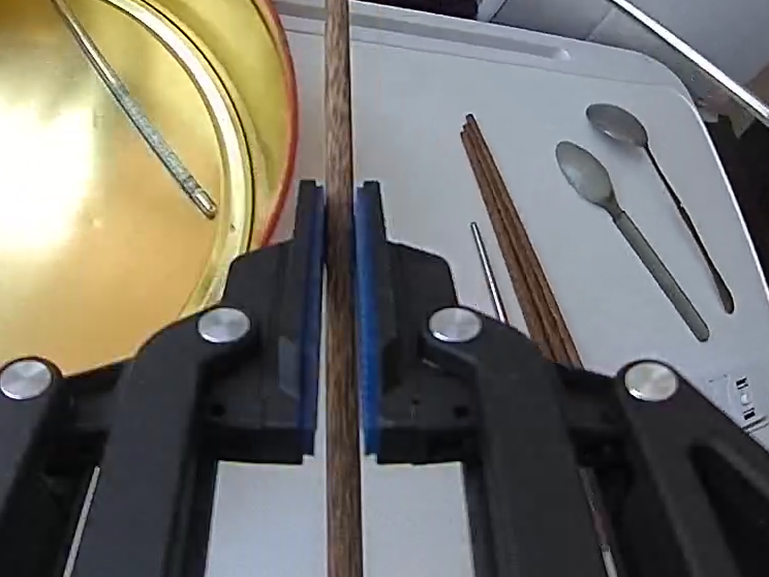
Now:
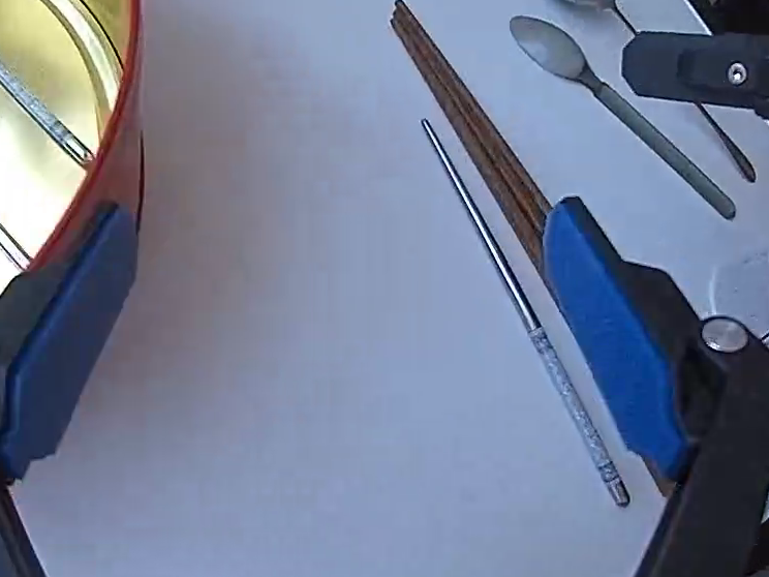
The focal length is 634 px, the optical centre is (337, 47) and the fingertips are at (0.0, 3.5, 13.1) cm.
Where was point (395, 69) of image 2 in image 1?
[456, 176]
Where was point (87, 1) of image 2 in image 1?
[220, 73]
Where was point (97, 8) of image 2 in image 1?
[229, 82]
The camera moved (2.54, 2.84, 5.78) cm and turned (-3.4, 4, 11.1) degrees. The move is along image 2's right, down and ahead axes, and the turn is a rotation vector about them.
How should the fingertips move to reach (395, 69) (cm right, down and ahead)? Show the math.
Match in image 1: (456, 176)
Lens distortion: small
With the camera's turn undone = (456, 176) rotated by (3.4, -4, -11.1) degrees = (429, 116)
Shift in y = 116 - 69 = 47 px
Pixels from centre = 116 - 47 = 69 px
Depth = (focal length * move down - pixels from centre * move ahead) / shift = (634 * 2.84 - 69 * 5.78) / 47 = (1800.56 - 398.82) / 47 = 1401.74 / 47 = 29.8 cm
Right of the camera = (x - centre x) * depth / focal length = (395 - 337) * 29.8 / 634 = 2.7 cm
Down from the camera = (y - centre y) * depth / focal length = (69 - 47) * 29.8 / 634 = 1.0 cm
Offset = (right, down, depth) - fingertips = (2.7, 1.0, 29.8) - (0.0, 3.5, 13.1) = (2.7, -2.5, 16.7) cm
If I closed now, would that point be between the fingertips? no
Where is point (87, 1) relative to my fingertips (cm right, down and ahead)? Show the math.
Match in image 1: (220, 73)
Lens distortion: too large to triangulate
Estimated depth ~ 26.0 cm
Right of the camera ~ -10.9 cm
Down from the camera ~ -2.0 cm
Offset = (right, down, depth) - fingertips = (-10.9, -2.0, 26.0) - (0.0, 3.5, 13.1) = (-10.9, -5.5, 12.9) cm
If I closed now, would that point be between the fingertips? no
